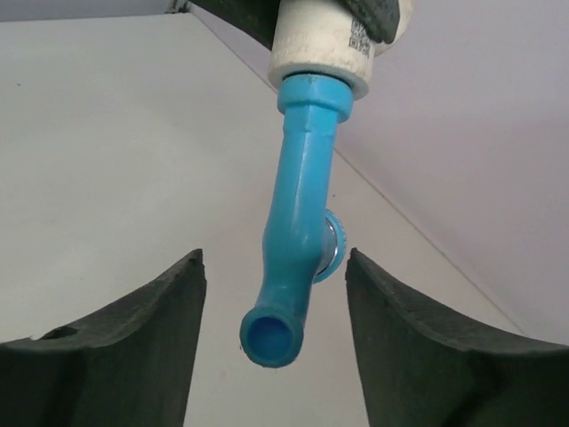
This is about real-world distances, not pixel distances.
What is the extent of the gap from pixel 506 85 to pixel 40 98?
0.622 meters

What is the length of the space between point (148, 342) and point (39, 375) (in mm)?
36

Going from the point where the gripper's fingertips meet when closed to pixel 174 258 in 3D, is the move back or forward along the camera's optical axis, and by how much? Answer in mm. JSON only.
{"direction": "forward", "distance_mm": 271}

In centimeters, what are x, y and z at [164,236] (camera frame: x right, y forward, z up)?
(-13.5, 43.0, -2.6)

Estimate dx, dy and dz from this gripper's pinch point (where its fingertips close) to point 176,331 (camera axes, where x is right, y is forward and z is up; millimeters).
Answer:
(-26, -47, -15)

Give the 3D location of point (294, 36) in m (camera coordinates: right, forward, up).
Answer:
(0.003, 0.126, 0.059)

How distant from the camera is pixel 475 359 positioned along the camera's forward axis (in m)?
0.053

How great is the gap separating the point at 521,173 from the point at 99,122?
1.991 ft

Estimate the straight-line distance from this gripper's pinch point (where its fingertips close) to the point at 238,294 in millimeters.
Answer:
296

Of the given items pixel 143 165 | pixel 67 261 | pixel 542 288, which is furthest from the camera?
pixel 542 288

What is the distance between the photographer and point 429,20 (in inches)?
22.30

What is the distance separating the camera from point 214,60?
0.695 meters

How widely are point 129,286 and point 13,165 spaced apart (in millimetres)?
178

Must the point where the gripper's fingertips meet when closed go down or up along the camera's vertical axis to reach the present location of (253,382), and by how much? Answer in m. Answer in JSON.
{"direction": "down", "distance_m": 0.153}

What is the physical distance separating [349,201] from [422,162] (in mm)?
146

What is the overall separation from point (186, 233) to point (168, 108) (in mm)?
214

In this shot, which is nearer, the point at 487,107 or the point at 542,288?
the point at 487,107

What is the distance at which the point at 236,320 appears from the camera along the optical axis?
41.3 cm

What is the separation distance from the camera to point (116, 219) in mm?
413

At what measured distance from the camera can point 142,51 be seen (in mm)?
608

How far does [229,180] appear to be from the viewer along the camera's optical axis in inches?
20.93

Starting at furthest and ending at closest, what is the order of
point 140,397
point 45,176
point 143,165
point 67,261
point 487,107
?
point 487,107, point 143,165, point 45,176, point 67,261, point 140,397

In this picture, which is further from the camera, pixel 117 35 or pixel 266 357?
pixel 117 35

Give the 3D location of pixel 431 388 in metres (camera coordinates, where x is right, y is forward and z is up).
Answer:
(0.026, 0.067, -0.031)

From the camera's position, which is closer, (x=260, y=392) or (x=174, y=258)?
(x=260, y=392)

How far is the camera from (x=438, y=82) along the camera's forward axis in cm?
59.3

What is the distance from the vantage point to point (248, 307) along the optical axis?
0.429 metres
